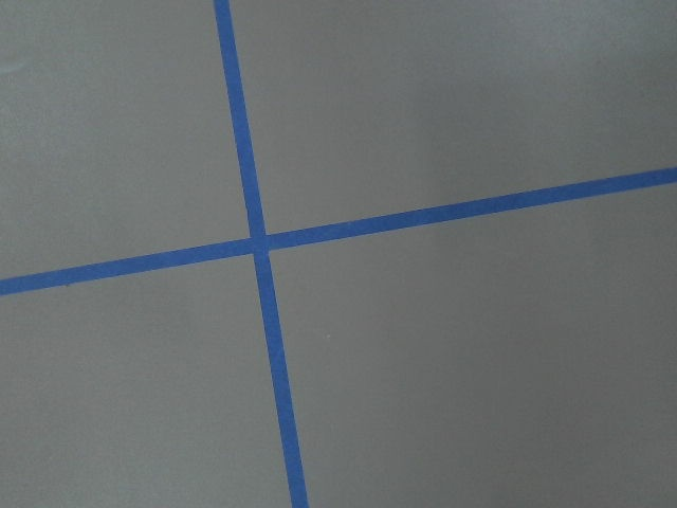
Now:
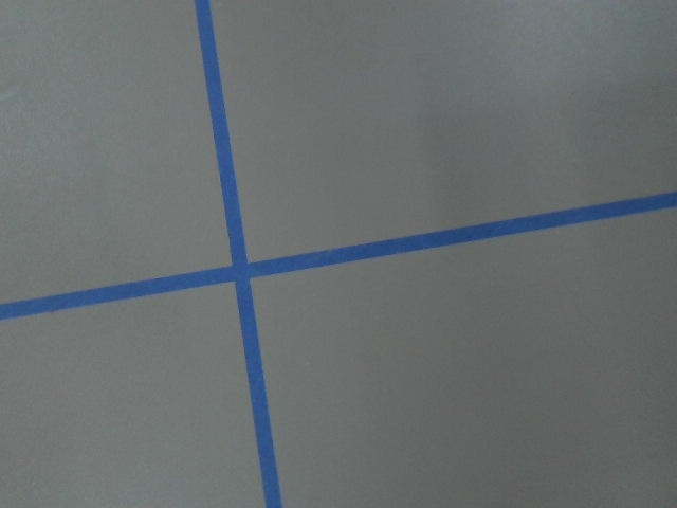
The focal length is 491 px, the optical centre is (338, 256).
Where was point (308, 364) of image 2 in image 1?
[328, 337]
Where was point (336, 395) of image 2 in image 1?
[357, 368]
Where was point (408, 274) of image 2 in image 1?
[429, 246]
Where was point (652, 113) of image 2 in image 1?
out of view
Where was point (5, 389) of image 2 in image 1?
[20, 365]
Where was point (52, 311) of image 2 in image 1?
[67, 285]
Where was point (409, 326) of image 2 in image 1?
[430, 298]
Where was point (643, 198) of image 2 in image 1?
[665, 168]
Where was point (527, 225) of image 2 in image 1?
[548, 196]
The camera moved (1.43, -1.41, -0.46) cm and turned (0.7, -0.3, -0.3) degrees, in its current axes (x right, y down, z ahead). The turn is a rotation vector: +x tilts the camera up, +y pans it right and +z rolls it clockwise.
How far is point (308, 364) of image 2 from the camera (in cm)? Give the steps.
In image 1: (328, 337)
Lens distortion: small
With the camera's turn undone = (328, 337) rotated by (-0.7, 0.3, 0.3) degrees = (330, 343)
Disparity in x = 330 − 308 = 22 px
Pixels from centre = 330 − 338 = -8 px
Depth = (focal length × move right − pixels from centre × move ahead) ÷ disparity = (491 × 1.43 − (-8) × (-0.46)) ÷ 22 = (702.13 − 3.68) ÷ 22 = 698.45 ÷ 22 = 31.7 cm
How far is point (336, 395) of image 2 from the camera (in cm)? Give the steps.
In image 1: (357, 368)
Lens distortion: small
With the camera's turn undone = (357, 368) rotated by (-0.7, 0.3, 0.3) degrees = (359, 374)
Disparity in x = 359 − 336 = 23 px
Pixels from centre = 359 − 338 = 21 px
Depth = (focal length × move right − pixels from centre × move ahead) ÷ disparity = (491 × 1.43 − 21 × (-0.46)) ÷ 23 = (702.13 − (-9.66)) ÷ 23 = 711.79 ÷ 23 = 30.9 cm
